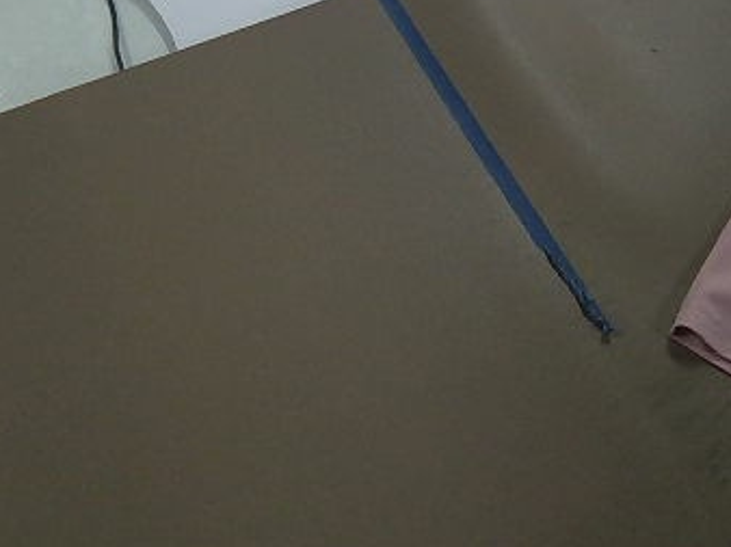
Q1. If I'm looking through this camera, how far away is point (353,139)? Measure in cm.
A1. Approximately 53.4 cm

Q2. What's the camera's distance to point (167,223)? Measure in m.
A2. Approximately 0.512 m

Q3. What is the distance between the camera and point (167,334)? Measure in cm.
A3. Approximately 48.6 cm

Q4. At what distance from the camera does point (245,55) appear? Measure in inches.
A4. Approximately 22.0 in

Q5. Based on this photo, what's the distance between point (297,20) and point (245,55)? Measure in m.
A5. Approximately 0.038 m

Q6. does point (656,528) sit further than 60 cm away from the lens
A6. No

